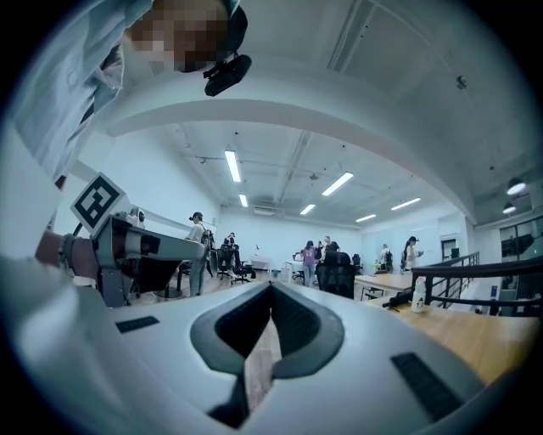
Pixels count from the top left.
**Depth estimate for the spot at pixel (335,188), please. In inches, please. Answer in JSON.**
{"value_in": 128.2}

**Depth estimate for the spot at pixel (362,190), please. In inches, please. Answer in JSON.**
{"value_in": 178.3}

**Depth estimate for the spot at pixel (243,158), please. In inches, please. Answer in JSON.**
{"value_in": 132.3}

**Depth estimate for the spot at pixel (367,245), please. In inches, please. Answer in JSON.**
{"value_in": 216.6}

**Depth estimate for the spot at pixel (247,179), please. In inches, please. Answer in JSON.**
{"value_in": 174.7}

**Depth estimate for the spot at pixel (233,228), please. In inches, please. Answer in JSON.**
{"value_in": 218.6}

